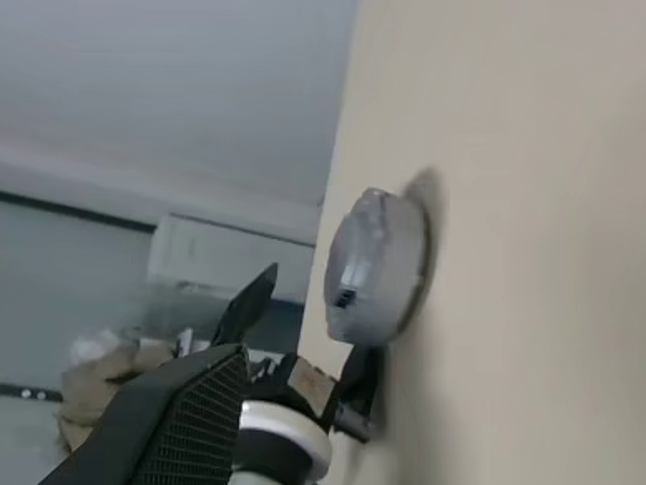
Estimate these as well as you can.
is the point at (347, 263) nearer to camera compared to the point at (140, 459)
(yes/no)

No

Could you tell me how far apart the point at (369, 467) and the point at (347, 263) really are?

It's about 12.5 centimeters.

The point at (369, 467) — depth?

Approximately 38.9 centimeters.

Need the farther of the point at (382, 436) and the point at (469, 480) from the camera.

The farther one is the point at (382, 436).

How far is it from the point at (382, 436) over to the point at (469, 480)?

Close to 11.7 centimeters.

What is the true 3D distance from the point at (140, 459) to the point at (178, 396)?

Roughly 1.1 centimeters in a straight line.

